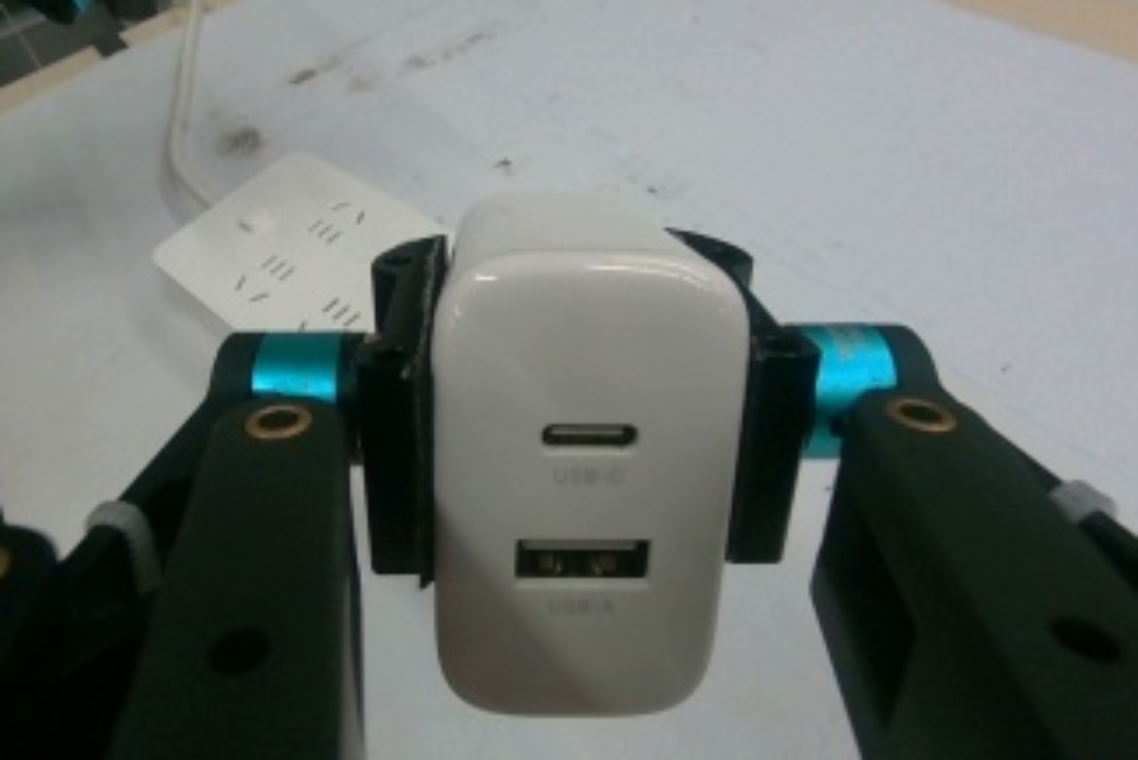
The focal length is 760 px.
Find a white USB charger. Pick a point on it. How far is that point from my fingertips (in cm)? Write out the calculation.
Where the fingertips would meet: at (552, 383), depth ≈ 11.2 cm
White USB charger: at (586, 460), depth ≈ 8.5 cm
Ahead = object depth - fingertip depth = 8.5 - 11.2 = -2.7 cm
Right of the fingertips ≈ 0.2 cm
Down from the fingertips ≈ 0.7 cm
Total distance = sqrt(ahead^2 + right^2 + down^2) = sqrt((-2.7)^2 + 0.2^2 + 0.7^2) = 2.8 cm
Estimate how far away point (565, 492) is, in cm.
8.6
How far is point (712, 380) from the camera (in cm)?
8.3
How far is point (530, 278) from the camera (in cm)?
8.0
